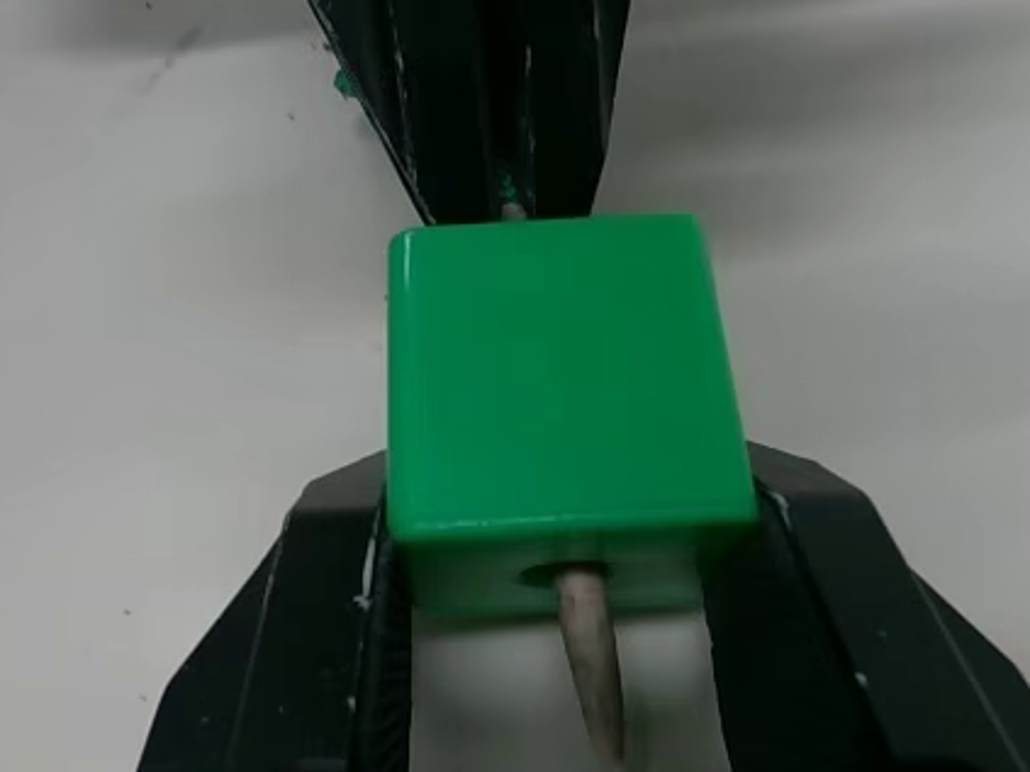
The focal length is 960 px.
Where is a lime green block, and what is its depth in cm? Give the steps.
Location: (563, 410)
Edges: (392, 427), (737, 407)
Apparent size = √((737 - 392)² + (427 - 407)²) = 346 px
Actual size ≈ 2.7 cm
Depth = focal length · actual size / apparent size = 960 · 2.7 / 346 = 7.5 cm
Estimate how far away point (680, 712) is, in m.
0.093
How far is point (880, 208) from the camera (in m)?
0.122
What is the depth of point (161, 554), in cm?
10.7
